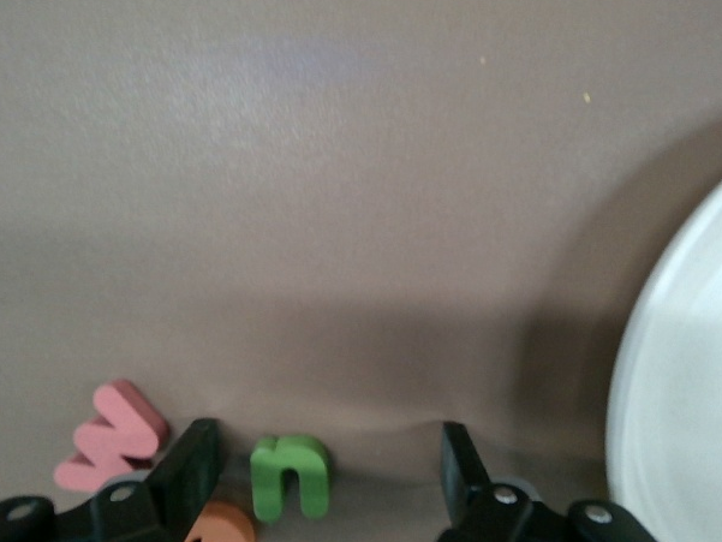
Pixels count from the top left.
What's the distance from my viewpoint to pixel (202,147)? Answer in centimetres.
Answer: 14.0
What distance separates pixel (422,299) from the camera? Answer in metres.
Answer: 0.144
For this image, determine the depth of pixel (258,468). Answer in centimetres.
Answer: 14.3
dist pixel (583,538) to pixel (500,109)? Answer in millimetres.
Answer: 113
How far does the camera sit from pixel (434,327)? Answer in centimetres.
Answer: 14.5
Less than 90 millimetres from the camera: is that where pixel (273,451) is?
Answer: No
